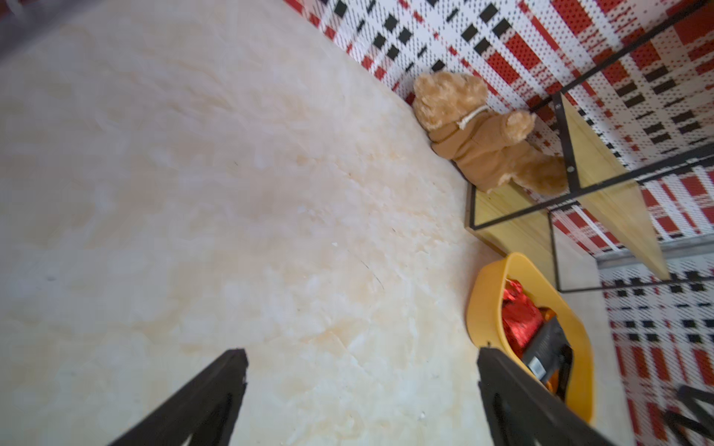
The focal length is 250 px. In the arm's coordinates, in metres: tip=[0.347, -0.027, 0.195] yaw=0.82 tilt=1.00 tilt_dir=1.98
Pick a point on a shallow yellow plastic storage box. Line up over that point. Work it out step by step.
Shallow yellow plastic storage box: at (489, 293)
Where the gripper would land: (258, 347)
Gap right in the picture: about 0.289 m
Gap up in the picture: about 0.061 m
Picture right, in the arm's axes = (cos(yaw), sin(yaw)) = (cos(0.82), sin(0.82)) = (0.682, 0.731)
Picture up, in the arm's axes = (-sin(yaw), cos(yaw)) = (-0.731, 0.682)
Move = gap right * picture right + gap up * picture up = 0.289 * (0.682, 0.731) + 0.061 * (-0.731, 0.682) = (0.153, 0.253) m
New position = tip + move = (0.347, -0.027) + (0.153, 0.253) = (0.500, 0.226) m
Length of the move = sqrt(0.153^2 + 0.253^2) = 0.296 m
Lined up already (within 0.02 m)? 0.296 >= 0.02, so no
